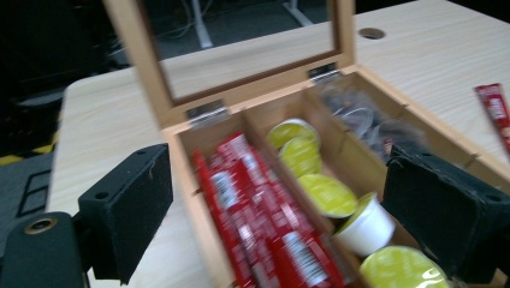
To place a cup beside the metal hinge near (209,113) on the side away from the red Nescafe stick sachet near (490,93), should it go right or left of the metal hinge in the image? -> left
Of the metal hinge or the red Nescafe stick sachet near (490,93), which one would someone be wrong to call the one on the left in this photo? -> the red Nescafe stick sachet
